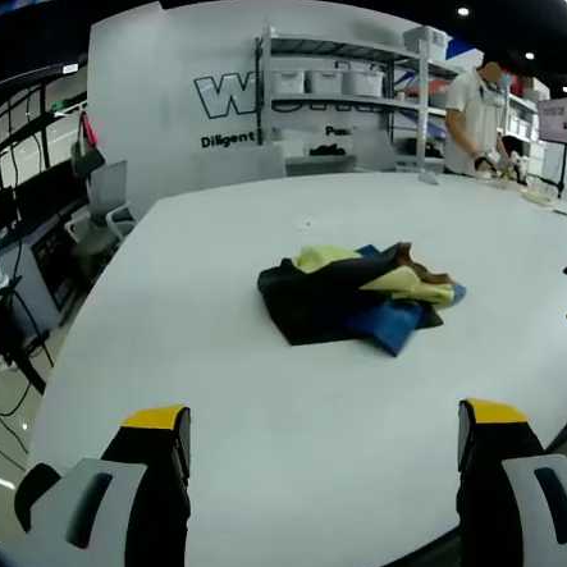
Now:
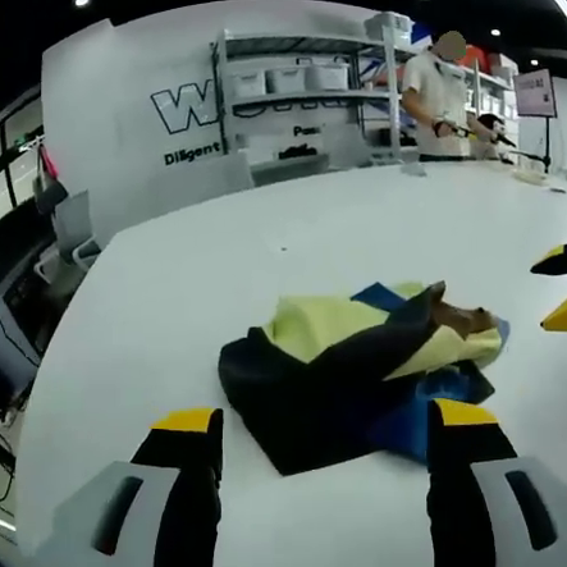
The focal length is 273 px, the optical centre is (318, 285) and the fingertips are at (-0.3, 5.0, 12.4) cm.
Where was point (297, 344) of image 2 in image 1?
[310, 267]
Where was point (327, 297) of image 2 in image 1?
[334, 246]
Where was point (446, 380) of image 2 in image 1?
[406, 305]
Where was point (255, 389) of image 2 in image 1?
[277, 285]
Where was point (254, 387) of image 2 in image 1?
[277, 283]
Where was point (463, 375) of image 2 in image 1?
[419, 307]
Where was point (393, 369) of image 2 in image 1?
[365, 282]
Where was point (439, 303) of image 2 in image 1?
[408, 258]
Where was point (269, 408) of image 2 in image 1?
[287, 298]
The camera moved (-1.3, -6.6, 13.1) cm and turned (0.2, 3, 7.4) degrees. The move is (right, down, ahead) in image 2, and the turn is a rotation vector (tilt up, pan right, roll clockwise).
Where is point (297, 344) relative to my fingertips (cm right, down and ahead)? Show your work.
In image 1: (310, 267)
Lens distortion: small
Without the rotation = (310, 267) rotated by (-0.2, -3, -7.4) degrees = (294, 270)
Shift in y = 270 − 344 = -74 px
Pixels from centre = 270 − 285 = -15 px
Depth = (focal length × move down − pixels from centre × move ahead) / shift = (273 × (-6.6) − (-15) × 13.1) / (-74) = (-1801.8 − (-196.5)) / (-74) = -1605.3 / (-74) = 21.7 cm
Right of the camera = (x − centre x) × depth / focal length = (297 − 318) × 21.7 / 273 = -1.7 cm
Down from the camera = (y − centre y) × depth / focal length = (344 − 285) × 21.7 / 273 = 4.7 cm
Offset = (right, down, depth) − fingertips = (-1.7, 4.7, 21.7) − (-0.3, 5.0, 12.4) = (-1.4, -0.3, 9.3) cm
Would closing now pinch that exact spot? no
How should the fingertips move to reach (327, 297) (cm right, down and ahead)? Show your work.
In image 1: (334, 246)
Lens distortion: small
Without the rotation = (334, 246) rotated by (-0.2, -3, -7.4) degrees = (315, 246)
Shift in y = 246 − 297 = -51 px
Pixels from centre = 246 − 285 = -39 px
Depth = (focal length × move down − pixels from centre × move ahead) / shift = (273 × (-6.6) − (-39) × 13.1) / (-51) = (-1801.8 − (-510.9)) / (-51) = -1290.9 / (-51) = 25.3 cm
Right of the camera = (x − centre x) × depth / focal length = (327 − 318) × 25.3 / 273 = 0.8 cm
Down from the camera = (y − centre y) × depth / focal length = (297 − 285) × 25.3 / 273 = 1.1 cm
Offset = (right, down, depth) − fingertips = (0.8, 1.1, 25.3) − (-0.3, 5.0, 12.4) = (1.1, -3.9, 12.9) cm
Would closing now pinch that exact spot? no
